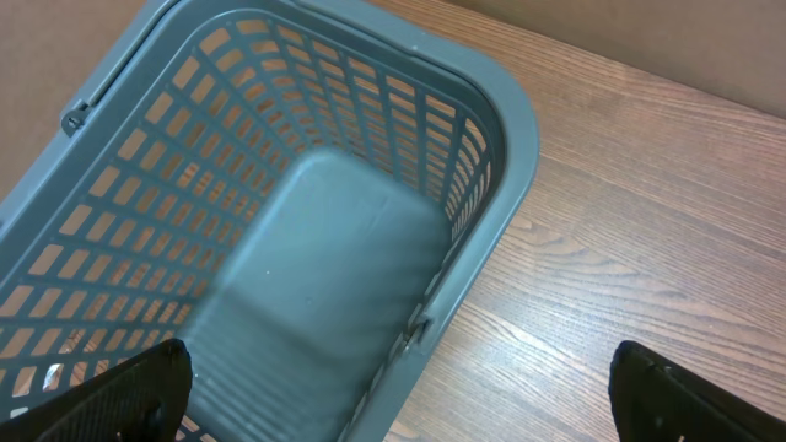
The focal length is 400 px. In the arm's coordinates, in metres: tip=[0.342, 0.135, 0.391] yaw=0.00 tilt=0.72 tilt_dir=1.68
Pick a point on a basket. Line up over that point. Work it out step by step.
Basket: pixel (236, 85)
Where the gripper would land: (414, 343)
Gap right in the picture ≈ -0.167 m
Gap up in the picture ≈ 0.221 m
Picture right, in the arm's axes = (cos(yaw), sin(yaw)) = (cos(0.00), sin(0.00)) = (1.000, 0.000)
Picture up, in the arm's axes = (-sin(yaw), cos(yaw)) = (0.000, 1.000)
Move = gap right × picture right + gap up × picture up = -0.167 × (1.000, 0.000) + 0.221 × (0.000, 1.000) = (-0.167, 0.221) m
New position = tip + move = (0.342, 0.135) + (-0.167, 0.221) = (0.175, 0.356) m
Length of the move = √((-0.167)² + 0.221²) = 0.277 m
Already lined up (within 0.02 m)? 0.277 ≥ 0.02, so no
